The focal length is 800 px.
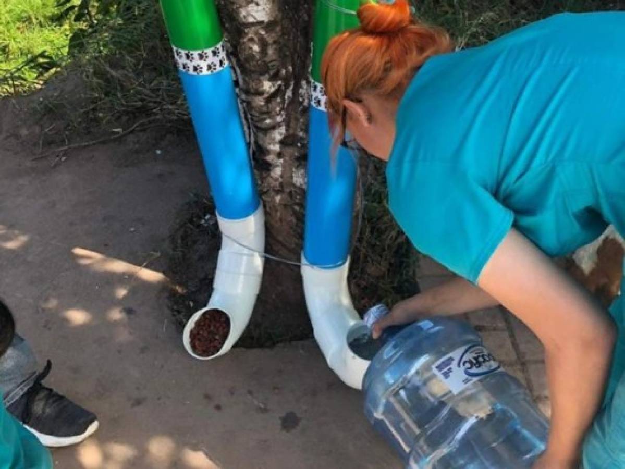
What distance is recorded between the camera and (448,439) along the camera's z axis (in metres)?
2.40

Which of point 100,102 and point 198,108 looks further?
point 100,102

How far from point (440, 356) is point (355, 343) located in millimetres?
388

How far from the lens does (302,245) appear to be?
9.69ft

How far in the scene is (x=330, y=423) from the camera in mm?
2684

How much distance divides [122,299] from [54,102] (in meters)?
1.56

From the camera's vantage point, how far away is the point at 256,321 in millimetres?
3035

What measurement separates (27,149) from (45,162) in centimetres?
17

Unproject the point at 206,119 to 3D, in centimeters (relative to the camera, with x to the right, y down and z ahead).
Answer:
(-33, -36, 247)

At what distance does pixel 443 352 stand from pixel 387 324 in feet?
1.01

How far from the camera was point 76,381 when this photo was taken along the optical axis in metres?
2.85

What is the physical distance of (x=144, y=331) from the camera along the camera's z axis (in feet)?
9.87

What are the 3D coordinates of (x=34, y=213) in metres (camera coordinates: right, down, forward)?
(-1.25, -0.09, 3.58)

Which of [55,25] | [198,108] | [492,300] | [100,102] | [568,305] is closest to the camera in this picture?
[568,305]

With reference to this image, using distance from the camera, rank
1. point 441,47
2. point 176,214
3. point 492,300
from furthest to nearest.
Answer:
1. point 176,214
2. point 492,300
3. point 441,47

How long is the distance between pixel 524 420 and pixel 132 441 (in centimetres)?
128

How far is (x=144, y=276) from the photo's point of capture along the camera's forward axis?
322 centimetres

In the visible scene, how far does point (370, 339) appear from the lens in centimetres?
270

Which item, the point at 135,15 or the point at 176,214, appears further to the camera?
the point at 135,15

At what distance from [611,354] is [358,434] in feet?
4.46

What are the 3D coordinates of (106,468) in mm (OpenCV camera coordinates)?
(-675, 766, 2605)

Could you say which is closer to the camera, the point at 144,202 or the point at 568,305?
the point at 568,305

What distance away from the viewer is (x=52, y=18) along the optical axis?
485 centimetres
